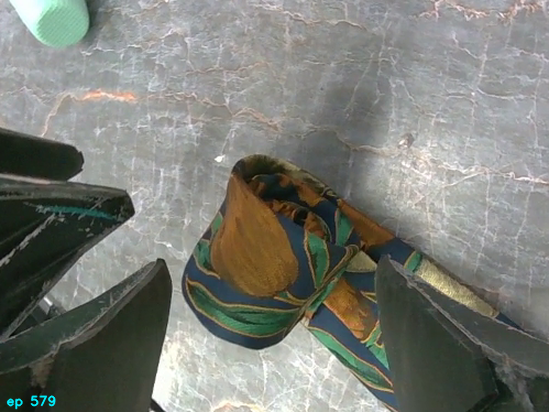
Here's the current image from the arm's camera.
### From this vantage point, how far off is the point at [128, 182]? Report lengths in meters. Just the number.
0.312

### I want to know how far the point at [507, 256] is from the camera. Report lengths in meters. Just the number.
0.193

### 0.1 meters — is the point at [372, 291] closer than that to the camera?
no

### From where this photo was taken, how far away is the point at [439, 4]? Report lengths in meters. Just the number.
0.207

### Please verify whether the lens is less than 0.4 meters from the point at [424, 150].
yes

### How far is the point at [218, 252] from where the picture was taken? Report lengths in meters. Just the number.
0.180

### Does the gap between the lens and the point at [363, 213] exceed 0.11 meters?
yes

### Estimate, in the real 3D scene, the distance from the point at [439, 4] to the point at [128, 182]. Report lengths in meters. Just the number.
0.210

